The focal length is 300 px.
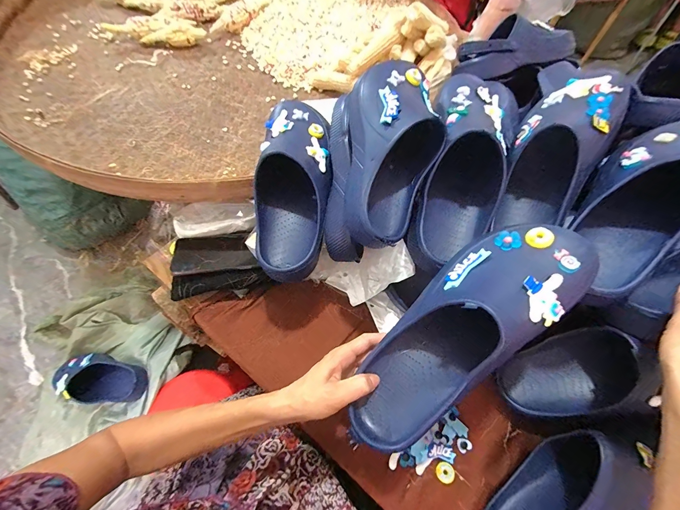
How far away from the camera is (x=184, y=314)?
1.826 ft

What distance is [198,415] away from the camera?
1.111 ft

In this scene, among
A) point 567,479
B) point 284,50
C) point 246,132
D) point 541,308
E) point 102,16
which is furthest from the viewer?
point 102,16

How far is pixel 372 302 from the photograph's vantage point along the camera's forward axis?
53.6 cm

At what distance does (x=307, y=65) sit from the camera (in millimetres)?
795

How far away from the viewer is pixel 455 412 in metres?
0.442

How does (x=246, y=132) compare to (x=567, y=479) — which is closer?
(x=567, y=479)

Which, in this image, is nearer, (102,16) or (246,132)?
(246,132)

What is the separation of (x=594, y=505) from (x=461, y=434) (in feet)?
0.495

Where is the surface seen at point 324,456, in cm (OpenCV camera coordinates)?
(-2.6, 34.6, 51.2)

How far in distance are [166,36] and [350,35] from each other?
511 millimetres

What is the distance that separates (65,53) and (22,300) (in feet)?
3.634

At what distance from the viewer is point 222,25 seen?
833 mm

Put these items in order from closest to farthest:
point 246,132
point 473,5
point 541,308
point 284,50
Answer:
point 541,308 → point 246,132 → point 284,50 → point 473,5

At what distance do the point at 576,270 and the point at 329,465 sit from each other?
0.471m

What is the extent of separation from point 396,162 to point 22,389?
1563 millimetres

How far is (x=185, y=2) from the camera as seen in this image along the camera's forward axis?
875 mm

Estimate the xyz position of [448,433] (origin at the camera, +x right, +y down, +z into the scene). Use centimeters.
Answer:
(16.1, 26.4, 44.1)

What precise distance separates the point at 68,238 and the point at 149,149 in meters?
1.013

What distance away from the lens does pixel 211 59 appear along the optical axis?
0.815m

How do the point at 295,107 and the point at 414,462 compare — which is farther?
the point at 295,107

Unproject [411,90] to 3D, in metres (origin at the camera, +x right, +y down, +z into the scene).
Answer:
(0.097, -0.224, 0.406)

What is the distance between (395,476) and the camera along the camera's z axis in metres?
0.418
